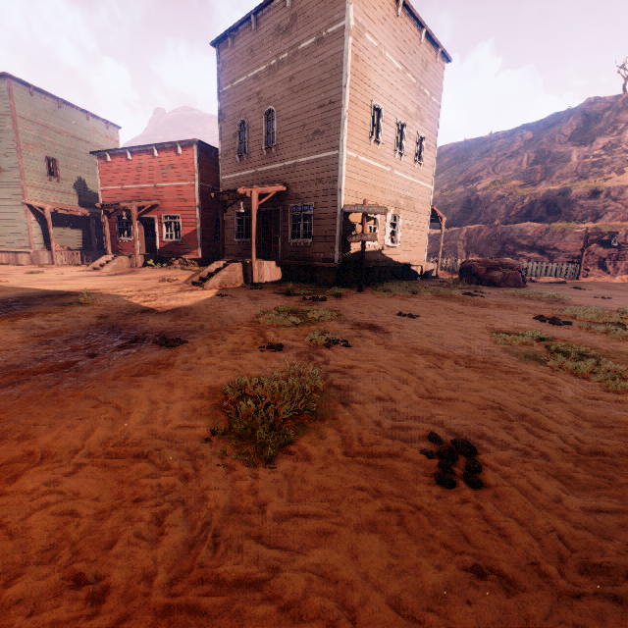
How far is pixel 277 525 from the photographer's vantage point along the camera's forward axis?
187cm

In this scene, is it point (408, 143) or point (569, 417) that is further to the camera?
point (408, 143)

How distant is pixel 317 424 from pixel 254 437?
61cm

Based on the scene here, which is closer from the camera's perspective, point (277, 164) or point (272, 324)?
point (272, 324)

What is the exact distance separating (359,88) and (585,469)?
12.9 meters

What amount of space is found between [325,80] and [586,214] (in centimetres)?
2328

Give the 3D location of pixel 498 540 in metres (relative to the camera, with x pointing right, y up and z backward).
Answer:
(1.06, -1.30, -1.80)

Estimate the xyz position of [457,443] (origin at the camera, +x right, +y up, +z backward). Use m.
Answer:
(1.22, -1.10, -2.67)

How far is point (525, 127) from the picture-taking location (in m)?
46.8

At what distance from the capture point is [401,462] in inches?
96.4

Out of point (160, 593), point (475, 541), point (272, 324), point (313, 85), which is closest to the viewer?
point (160, 593)

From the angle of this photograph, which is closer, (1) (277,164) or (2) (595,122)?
(1) (277,164)

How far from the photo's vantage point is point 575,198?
24734 mm

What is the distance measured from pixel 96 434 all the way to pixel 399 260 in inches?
583

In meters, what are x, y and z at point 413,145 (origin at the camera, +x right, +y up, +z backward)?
(4.71, 7.96, -14.84)

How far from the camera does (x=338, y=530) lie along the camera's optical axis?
1.84m

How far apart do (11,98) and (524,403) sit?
29.0m

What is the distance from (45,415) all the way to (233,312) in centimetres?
490

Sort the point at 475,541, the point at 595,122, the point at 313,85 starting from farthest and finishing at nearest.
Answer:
the point at 595,122 → the point at 313,85 → the point at 475,541

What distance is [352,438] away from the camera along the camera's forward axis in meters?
2.75

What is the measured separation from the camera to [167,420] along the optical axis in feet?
9.68

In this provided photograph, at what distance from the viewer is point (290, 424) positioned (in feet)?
9.61

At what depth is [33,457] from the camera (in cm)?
239
